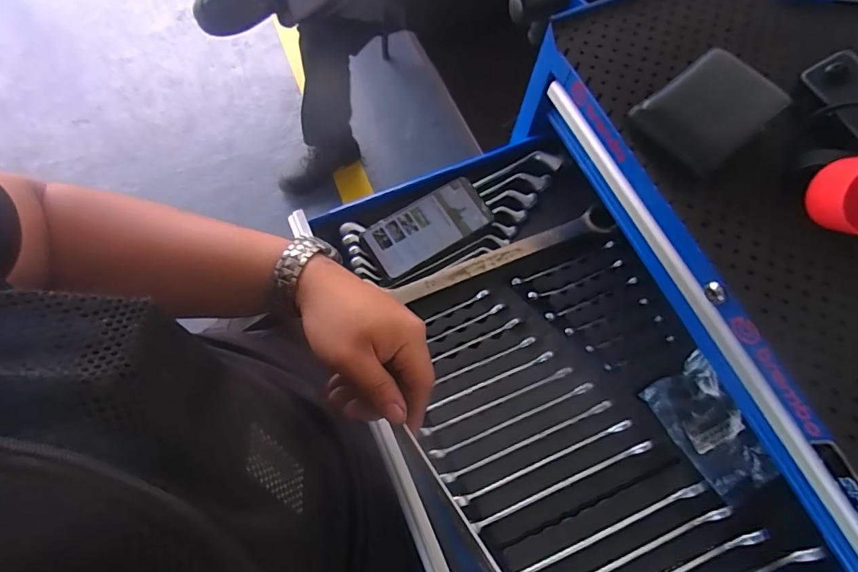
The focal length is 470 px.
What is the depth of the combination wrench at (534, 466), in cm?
50.2
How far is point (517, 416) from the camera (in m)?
0.51
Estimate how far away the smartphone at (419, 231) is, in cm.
60.0
